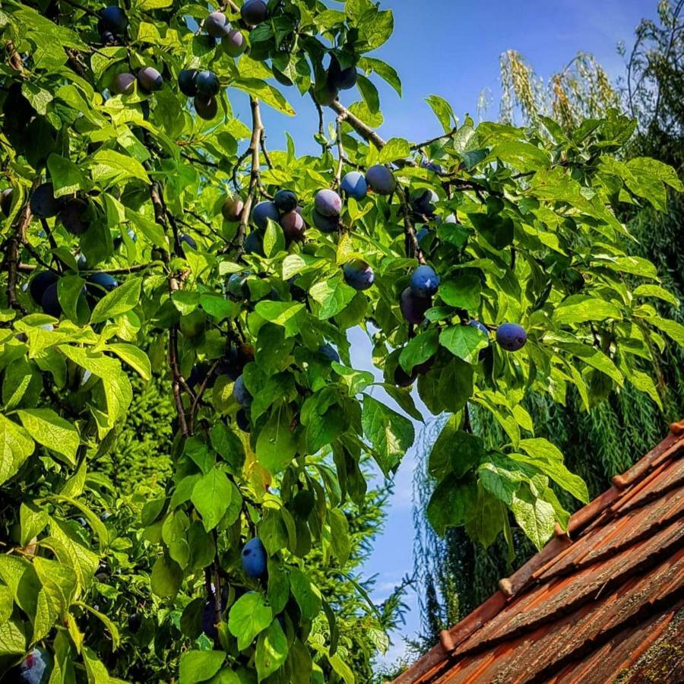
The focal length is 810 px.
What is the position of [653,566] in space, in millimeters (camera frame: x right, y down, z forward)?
(517, 372, 1347)

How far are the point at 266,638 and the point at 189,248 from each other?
683 mm

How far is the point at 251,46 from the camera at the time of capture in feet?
4.25

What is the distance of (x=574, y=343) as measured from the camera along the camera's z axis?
3.67 feet

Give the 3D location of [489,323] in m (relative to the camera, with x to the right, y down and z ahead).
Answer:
(0.25, -0.03, 1.39)

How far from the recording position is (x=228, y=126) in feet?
5.96

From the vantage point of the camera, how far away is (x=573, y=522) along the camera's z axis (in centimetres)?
236

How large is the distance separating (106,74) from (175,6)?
2.06 feet

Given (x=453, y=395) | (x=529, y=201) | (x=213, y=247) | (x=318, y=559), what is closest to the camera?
(x=453, y=395)

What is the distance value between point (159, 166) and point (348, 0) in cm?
62

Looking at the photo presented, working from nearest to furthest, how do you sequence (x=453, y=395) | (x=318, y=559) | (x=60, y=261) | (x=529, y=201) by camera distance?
(x=453, y=395)
(x=529, y=201)
(x=60, y=261)
(x=318, y=559)

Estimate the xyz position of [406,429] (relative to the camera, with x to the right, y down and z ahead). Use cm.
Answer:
(8, 11, 103)

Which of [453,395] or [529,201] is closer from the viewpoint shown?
[453,395]

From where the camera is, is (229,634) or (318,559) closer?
(229,634)

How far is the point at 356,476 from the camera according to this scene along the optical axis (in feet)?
4.10

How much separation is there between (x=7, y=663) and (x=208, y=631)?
0.29 metres

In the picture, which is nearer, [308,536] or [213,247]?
[308,536]

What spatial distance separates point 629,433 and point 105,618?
14.2 ft

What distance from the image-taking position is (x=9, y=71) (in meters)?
1.21

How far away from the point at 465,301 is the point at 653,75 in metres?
5.68

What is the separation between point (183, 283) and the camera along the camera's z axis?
4.68ft

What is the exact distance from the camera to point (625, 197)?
1.56 metres

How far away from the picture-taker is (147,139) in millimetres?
1718
